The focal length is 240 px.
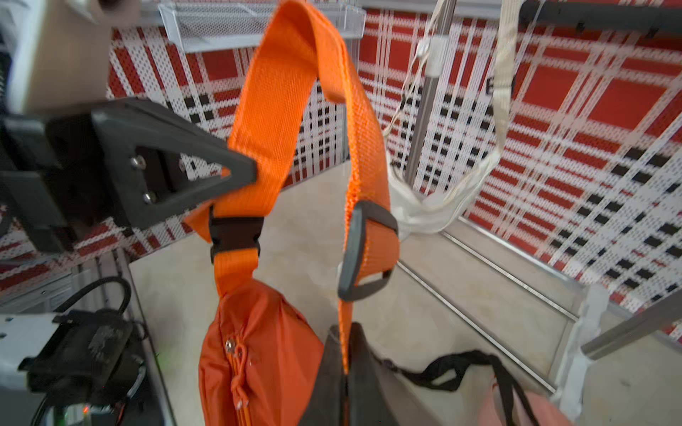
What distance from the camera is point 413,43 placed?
620 mm

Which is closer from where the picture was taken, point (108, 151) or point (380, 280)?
point (380, 280)

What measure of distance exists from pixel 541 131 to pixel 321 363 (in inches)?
25.62

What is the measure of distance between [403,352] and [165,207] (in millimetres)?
427

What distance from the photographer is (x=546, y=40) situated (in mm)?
448

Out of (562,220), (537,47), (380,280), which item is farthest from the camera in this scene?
(562,220)

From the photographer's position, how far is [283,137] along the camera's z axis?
0.560 feet

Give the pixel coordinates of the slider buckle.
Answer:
(365, 251)

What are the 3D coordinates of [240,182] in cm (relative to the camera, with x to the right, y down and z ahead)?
(-7.1, -1.7, 16.4)

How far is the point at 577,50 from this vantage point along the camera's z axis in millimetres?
426

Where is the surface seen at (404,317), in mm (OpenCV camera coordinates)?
(121, 200, 476)

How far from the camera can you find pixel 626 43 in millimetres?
384

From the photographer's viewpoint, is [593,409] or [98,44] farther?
[593,409]

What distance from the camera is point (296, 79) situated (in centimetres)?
16.0

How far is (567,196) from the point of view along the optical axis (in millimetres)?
535

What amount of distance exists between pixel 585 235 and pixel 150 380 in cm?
89.4

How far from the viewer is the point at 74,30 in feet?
0.369

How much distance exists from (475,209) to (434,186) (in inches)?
5.31
